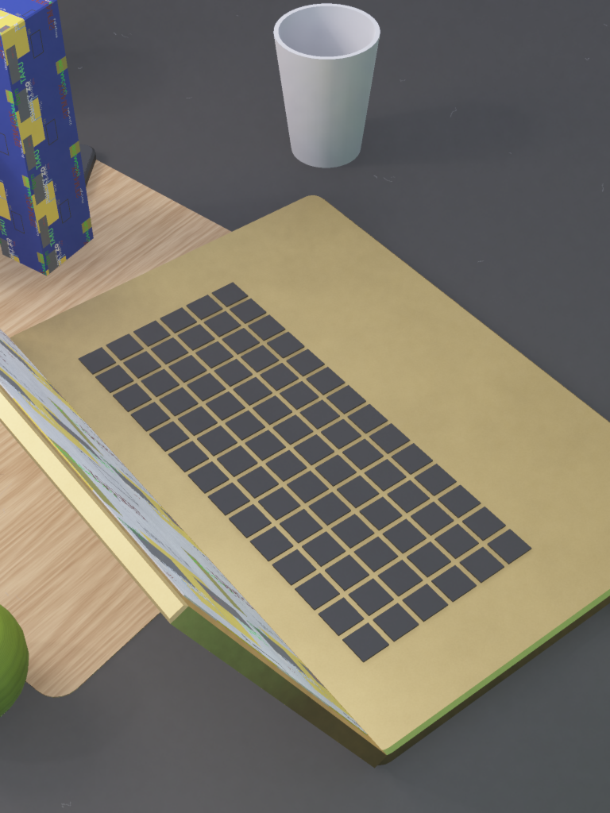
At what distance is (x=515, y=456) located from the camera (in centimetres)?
72.4

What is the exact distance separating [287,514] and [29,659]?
150 mm

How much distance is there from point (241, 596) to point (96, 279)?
285mm

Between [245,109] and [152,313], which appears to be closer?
[152,313]

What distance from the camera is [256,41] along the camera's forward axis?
1.045 meters

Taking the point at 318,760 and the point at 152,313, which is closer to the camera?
the point at 318,760

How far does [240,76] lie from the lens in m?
1.011

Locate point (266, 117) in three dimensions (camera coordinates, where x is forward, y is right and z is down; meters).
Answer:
(0.973, -0.028, -0.212)

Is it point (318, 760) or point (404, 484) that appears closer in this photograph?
point (318, 760)

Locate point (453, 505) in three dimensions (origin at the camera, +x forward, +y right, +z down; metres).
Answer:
(0.699, 0.078, 0.052)

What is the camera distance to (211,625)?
0.438 metres

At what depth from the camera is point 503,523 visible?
690mm

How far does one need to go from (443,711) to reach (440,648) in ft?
0.112

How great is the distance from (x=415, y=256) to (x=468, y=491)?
21.0cm

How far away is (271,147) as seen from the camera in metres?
0.947

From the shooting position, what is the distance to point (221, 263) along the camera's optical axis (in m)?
0.839

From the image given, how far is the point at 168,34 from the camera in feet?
3.457
